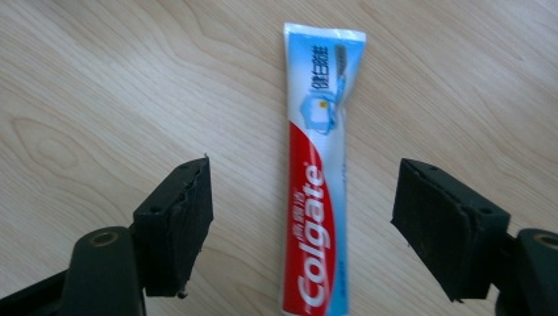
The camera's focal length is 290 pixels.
can see the toothpaste tube: yes
farther one between the spot at (20, 145) and the spot at (425, 119): the spot at (425, 119)
the spot at (169, 69)/the spot at (148, 281) closer to camera: the spot at (148, 281)
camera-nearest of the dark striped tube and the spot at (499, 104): not in the image
